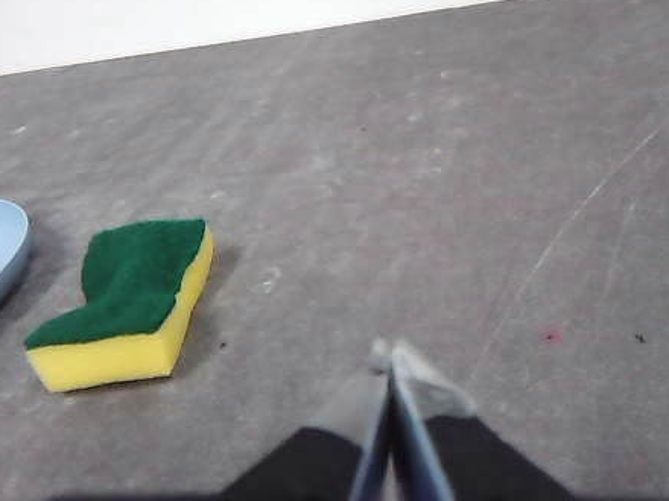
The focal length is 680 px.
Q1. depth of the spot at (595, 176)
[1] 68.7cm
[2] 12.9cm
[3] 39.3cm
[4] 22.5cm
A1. [3] 39.3cm

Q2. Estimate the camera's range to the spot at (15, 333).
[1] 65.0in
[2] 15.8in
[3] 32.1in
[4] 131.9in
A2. [2] 15.8in

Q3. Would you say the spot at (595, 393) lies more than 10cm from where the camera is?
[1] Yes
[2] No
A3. [1] Yes

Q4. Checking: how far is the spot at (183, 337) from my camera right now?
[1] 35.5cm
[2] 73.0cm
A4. [1] 35.5cm

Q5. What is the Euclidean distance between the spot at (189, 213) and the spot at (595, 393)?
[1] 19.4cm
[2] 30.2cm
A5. [2] 30.2cm

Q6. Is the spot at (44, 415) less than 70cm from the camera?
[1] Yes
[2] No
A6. [1] Yes

